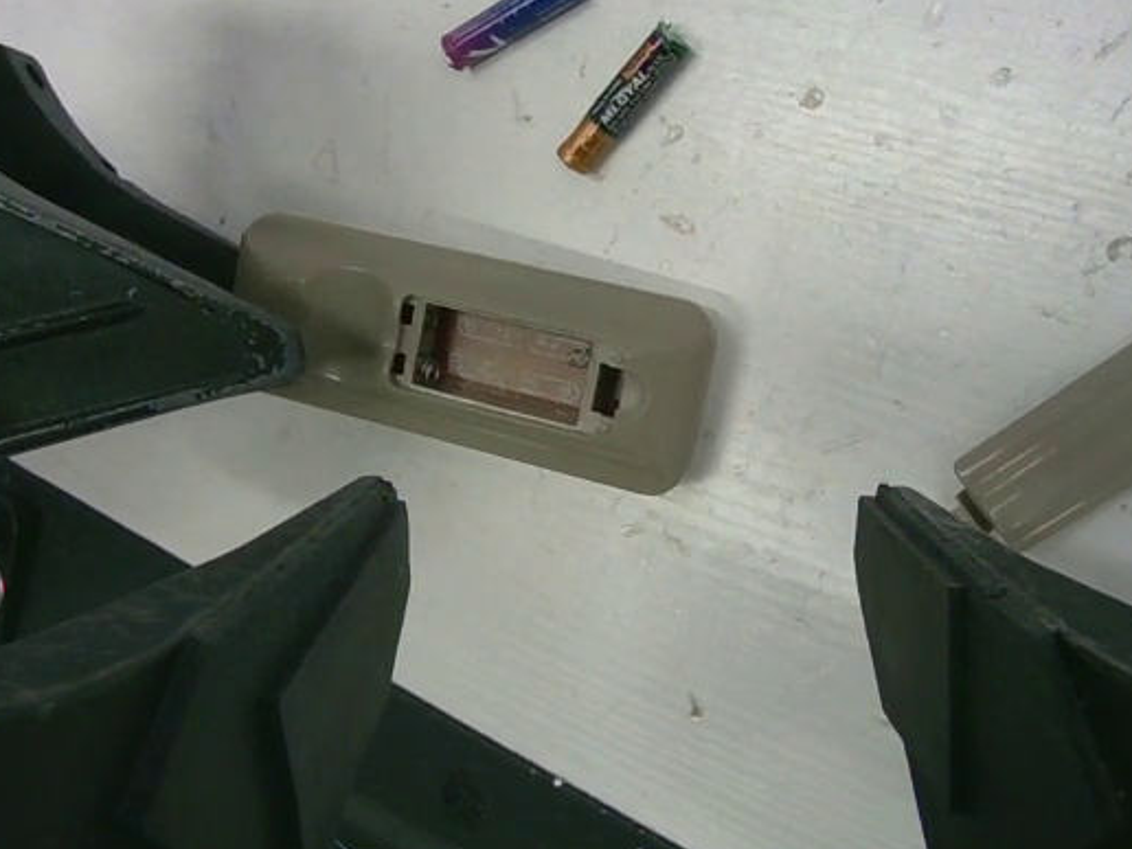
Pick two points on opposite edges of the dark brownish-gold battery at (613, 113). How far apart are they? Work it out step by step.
Physical size ≈ 4.2 cm
Endpoints: (569, 168), (675, 36)
Apparent size = √((675 - 569)² + (168 - 36)²) = 169 px
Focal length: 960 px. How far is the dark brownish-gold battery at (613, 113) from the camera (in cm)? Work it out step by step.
Distance from the camera = focal length × physical size / apparent size = 960 × 4.2 / 169 = 23.9 cm
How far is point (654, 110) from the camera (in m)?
0.25
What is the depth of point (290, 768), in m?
0.10
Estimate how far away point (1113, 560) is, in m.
0.20
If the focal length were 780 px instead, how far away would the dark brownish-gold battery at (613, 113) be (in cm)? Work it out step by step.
Distance from the camera = focal length × physical size / apparent size = 780 × 4.2 / 169 = 19.4 cm
